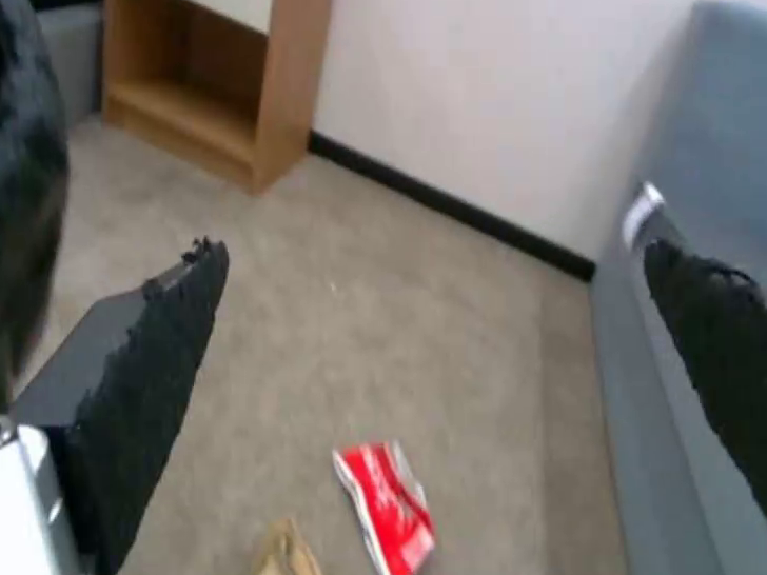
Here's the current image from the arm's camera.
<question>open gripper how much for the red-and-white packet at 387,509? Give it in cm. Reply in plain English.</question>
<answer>Side to side, the width of the red-and-white packet at 387,509 is about 8.8 centimeters.</answer>
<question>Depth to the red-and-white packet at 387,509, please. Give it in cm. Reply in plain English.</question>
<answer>The red-and-white packet at 387,509 is at a depth of 64.5 centimeters.</answer>
